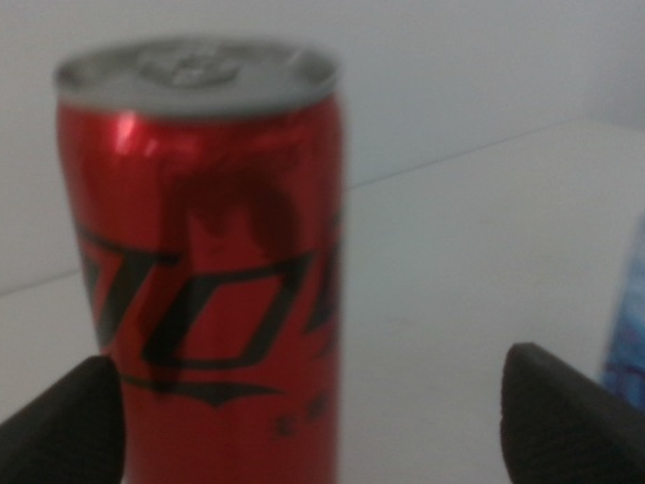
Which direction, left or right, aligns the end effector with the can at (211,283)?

left

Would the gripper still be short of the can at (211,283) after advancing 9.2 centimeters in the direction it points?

yes

